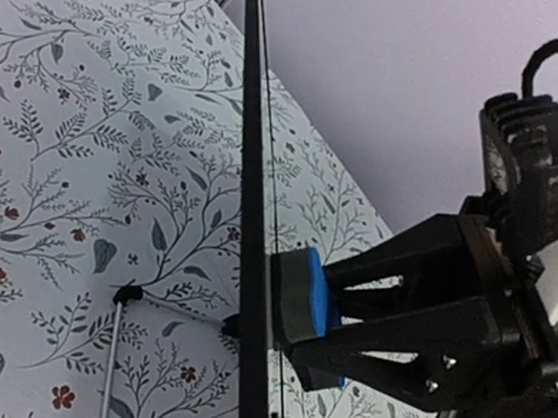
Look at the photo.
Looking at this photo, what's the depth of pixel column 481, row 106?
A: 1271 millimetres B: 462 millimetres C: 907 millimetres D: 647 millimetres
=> D
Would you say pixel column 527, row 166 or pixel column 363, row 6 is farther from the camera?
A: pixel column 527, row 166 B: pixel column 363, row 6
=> B
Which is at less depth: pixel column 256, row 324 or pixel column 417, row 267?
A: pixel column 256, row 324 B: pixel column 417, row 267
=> A
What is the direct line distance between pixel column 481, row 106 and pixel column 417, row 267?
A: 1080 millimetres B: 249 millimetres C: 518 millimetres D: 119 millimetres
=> C
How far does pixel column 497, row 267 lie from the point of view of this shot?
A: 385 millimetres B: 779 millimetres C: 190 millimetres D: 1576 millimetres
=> C
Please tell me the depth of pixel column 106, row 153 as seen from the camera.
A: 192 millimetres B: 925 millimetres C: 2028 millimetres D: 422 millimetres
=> D
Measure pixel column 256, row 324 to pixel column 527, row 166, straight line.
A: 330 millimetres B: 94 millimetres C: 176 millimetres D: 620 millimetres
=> B
